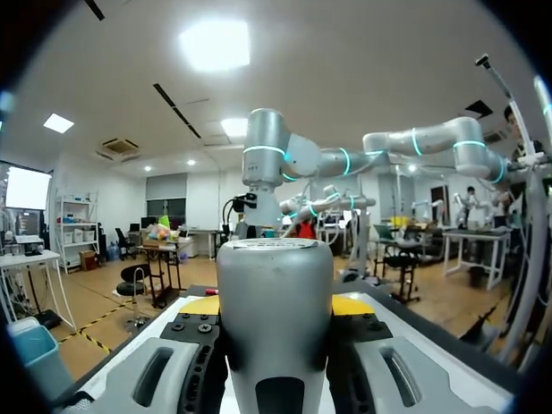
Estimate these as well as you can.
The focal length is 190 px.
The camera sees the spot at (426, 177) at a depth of 4.1m.
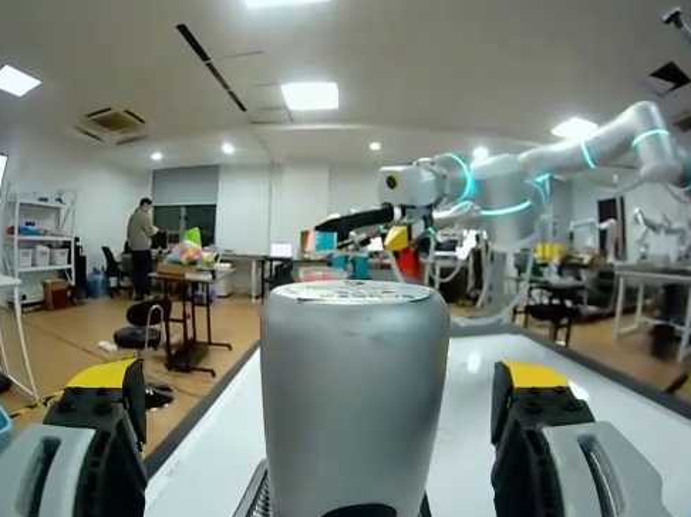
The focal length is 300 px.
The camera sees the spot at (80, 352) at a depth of 1.7m.
